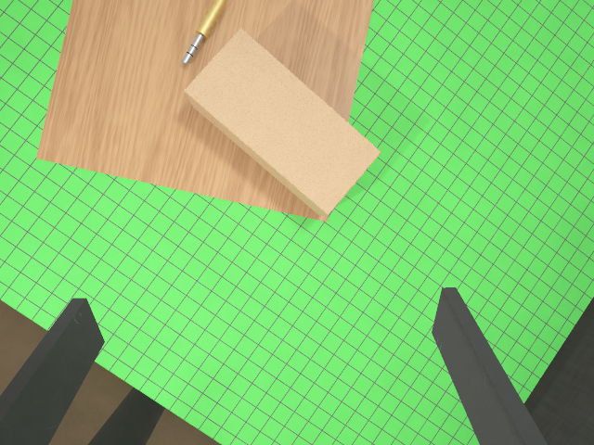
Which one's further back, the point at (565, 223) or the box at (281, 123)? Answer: The point at (565, 223) lies farther out.
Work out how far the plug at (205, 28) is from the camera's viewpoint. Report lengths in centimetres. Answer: I'd say 32.3 cm.
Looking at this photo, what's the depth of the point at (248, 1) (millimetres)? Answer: It's about 337 mm away.
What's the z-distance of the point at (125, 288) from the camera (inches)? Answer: The depth is 12.9 in.
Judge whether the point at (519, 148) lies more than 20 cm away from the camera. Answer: Yes.
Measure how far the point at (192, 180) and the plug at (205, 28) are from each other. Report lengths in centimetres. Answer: About 13.4 cm apart.
